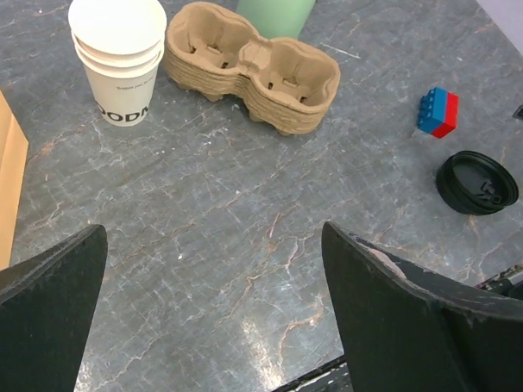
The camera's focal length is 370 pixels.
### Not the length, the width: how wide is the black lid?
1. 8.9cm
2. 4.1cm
1. 8.9cm

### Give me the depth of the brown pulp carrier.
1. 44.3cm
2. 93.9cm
1. 44.3cm

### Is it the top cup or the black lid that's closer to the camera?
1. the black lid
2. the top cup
2. the top cup

